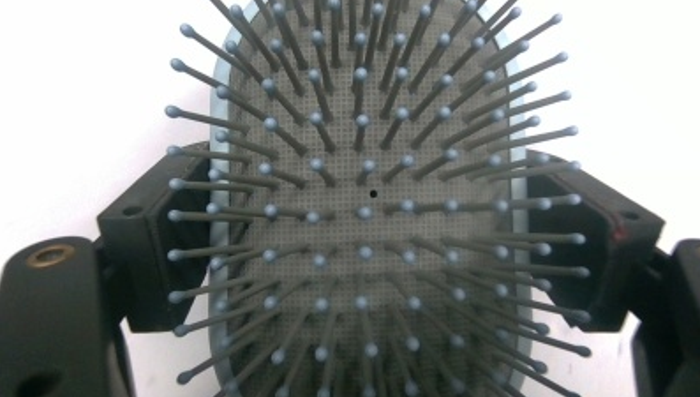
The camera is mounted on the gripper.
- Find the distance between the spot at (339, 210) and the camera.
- 93 mm
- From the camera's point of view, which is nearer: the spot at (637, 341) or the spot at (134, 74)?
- the spot at (637, 341)
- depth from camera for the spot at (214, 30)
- 160 mm
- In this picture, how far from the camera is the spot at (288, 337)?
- 80 mm
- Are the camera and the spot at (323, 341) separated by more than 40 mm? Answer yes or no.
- yes
